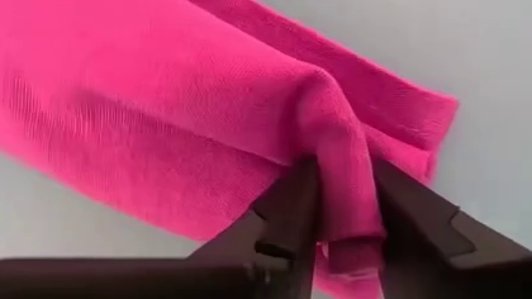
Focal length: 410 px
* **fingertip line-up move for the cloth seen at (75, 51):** Left by 8.0 centimeters, then up by 2.7 centimeters.
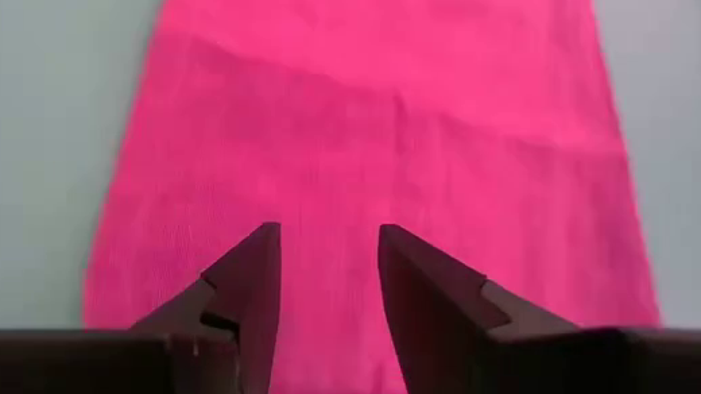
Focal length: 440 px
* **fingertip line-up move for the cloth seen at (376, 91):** Right by 2.6 centimeters, then up by 2.2 centimeters.
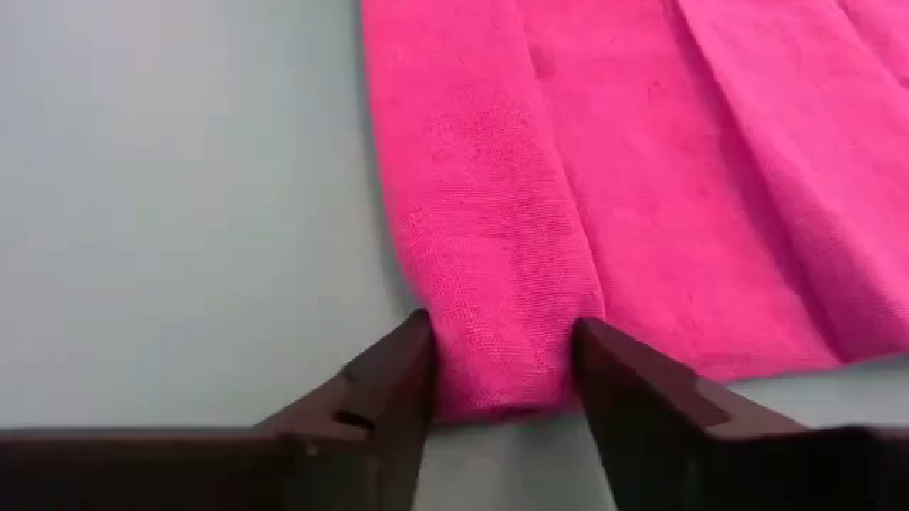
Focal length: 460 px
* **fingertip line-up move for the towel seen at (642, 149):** Right by 4.3 centimeters, then up by 3.8 centimeters.
